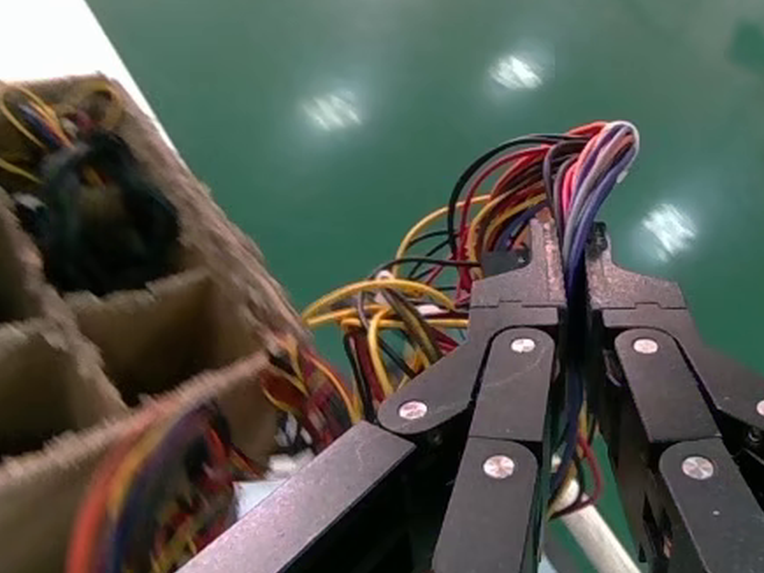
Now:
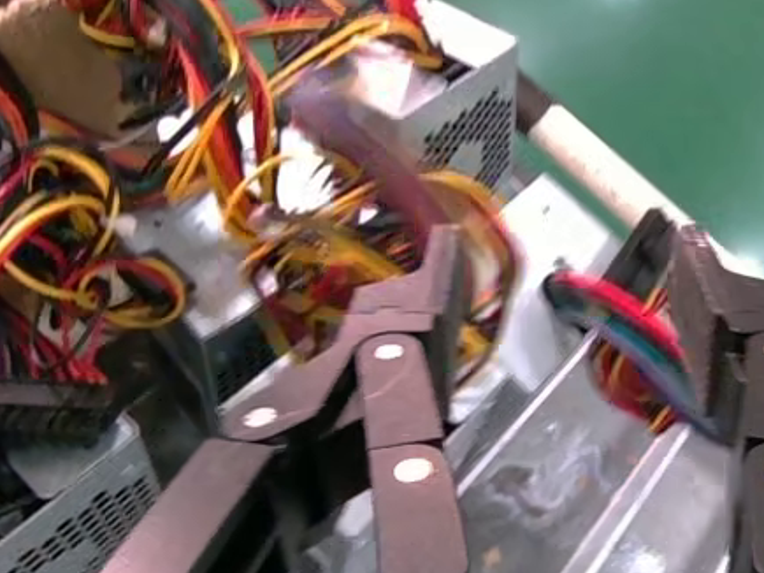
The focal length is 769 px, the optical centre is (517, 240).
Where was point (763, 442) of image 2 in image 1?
on the gripper
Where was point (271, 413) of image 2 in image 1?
on the gripper
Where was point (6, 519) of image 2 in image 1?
out of view
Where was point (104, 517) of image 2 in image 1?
out of view
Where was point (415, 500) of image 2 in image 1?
on the gripper
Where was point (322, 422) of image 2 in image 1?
on the gripper
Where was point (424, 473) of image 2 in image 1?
on the gripper
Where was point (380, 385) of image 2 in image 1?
on the gripper
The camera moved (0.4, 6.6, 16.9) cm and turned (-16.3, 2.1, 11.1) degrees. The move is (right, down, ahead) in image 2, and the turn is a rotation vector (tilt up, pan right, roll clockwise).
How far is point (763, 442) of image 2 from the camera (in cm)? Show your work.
In image 1: it moves with the camera, so can't triangulate
Estimated depth ≈ 9.5 cm
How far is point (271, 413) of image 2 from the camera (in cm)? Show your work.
In image 1: it moves with the camera, so can't triangulate
Estimated depth ≈ 10.3 cm
